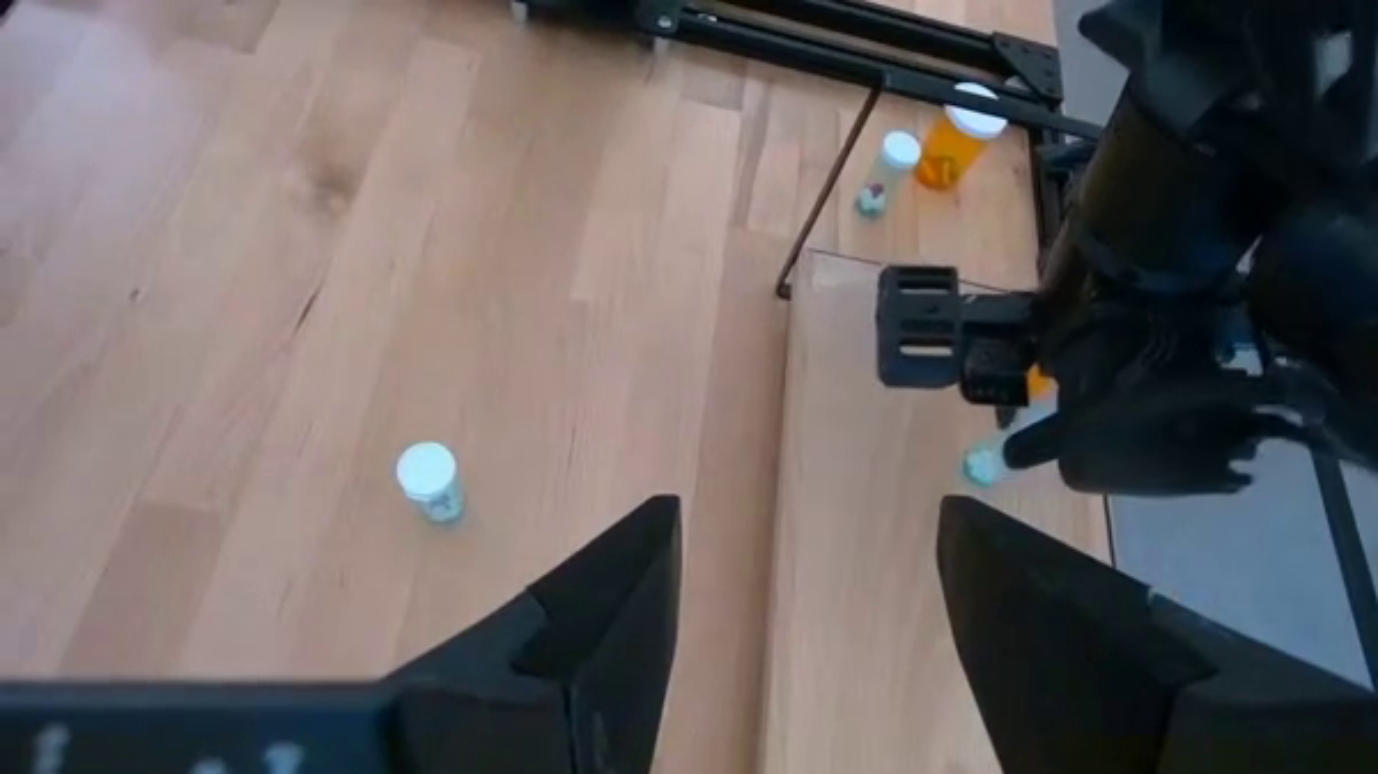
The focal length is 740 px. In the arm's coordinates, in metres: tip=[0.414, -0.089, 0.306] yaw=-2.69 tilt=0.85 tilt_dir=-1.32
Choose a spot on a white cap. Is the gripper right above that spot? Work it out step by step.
White cap: pixel (426, 462)
Where the gripper would land: (622, 708)
Gap right in the picture: about -0.105 m
Gap up in the picture: about 0.101 m
Picture right, in the arm's axes = (cos(yaw), sin(yaw)) = (cos(-2.69), sin(-2.69)) = (-0.900, -0.436)
Picture up, in the arm's axes = (-sin(yaw), cos(yaw)) = (0.436, -0.900)
Move = gap right * picture right + gap up * picture up = -0.105 * (-0.900, -0.436) + 0.101 * (0.436, -0.900) = (0.139, -0.045) m
Goal = tip + move = (0.414, -0.089) + (0.139, -0.045) = (0.553, -0.134) m
Length of the move = sqrt(0.139^2 + (-0.045)^2) = 0.146 m
Lined up (within 0.02 m)? 0.146 >= 0.02, so no
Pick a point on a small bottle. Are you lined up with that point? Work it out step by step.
Small bottle: pixel (896, 159)
Where the gripper would land: (622, 708)
Gap right in the picture: about 0.153 m
Gap up in the picture: about 0.339 m
Picture right, in the arm's axes = (cos(yaw), sin(yaw)) = (cos(-2.69), sin(-2.69)) = (-0.900, -0.436)
Picture up, in the arm's axes = (-sin(yaw), cos(yaw)) = (0.436, -0.900)
Move = gap right * picture right + gap up * picture up = 0.153 * (-0.900, -0.436) + 0.339 * (0.436, -0.900) = (0.010, -0.372) m
Goal = tip + move = (0.414, -0.089) + (0.010, -0.372) = (0.424, -0.461) m
Length of the move = sqrt(0.010^2 + (-0.372)^2) = 0.372 m
Lined up (within 0.02 m)? 0.372 >= 0.02, so no
